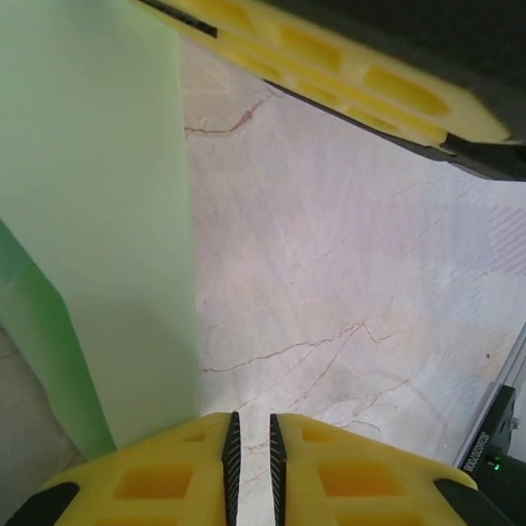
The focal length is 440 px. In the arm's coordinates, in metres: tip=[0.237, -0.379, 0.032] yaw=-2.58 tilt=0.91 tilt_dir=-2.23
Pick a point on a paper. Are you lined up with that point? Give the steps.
Paper: pixel (89, 201)
Spot straight below the gripper: (209, 415)
Gap right in the image ~ -0.027 m
Gap up in the image ~ 0.050 m
Image right, in the arm's axes = (cos(yaw), sin(yaw)) = (cos(-2.58), sin(-2.58)) = (-0.846, -0.533)
Image up, in the arm's axes = (-sin(yaw), cos(yaw)) = (0.533, -0.846)
Move = gap right * image right + gap up * image up = -0.027 * (-0.846, -0.533) + 0.050 * (0.533, -0.846) = (0.049, -0.028) m
New position = tip + move = (0.237, -0.379) + (0.049, -0.028) = (0.286, -0.407) m
Distance to move = sqrt(0.049**2 + (-0.028)**2) = 0.056 m
Lined up (within 0.02 m)? 0.056 >= 0.02, so no
